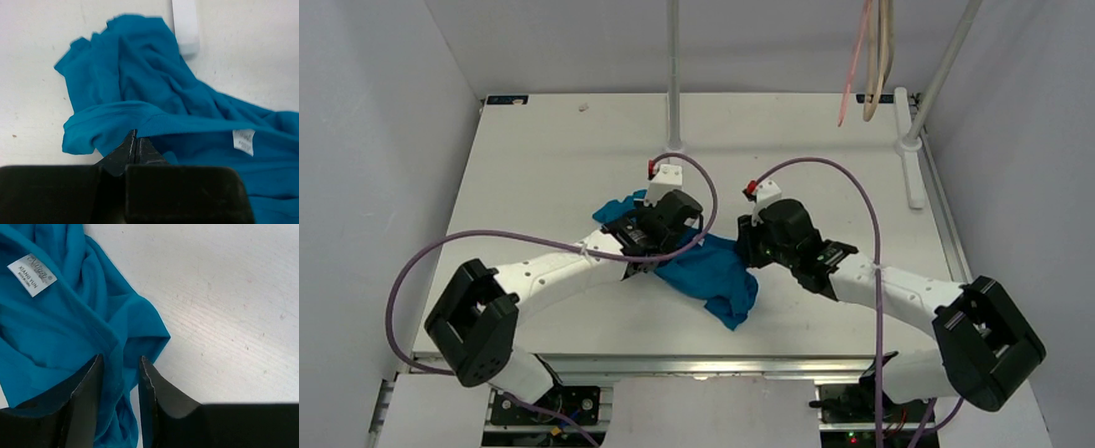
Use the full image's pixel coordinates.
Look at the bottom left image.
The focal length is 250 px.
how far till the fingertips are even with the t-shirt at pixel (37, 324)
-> 1.5 inches
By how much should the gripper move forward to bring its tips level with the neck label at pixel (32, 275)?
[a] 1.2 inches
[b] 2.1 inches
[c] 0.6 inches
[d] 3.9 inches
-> b
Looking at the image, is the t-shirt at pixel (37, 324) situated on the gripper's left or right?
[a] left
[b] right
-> a
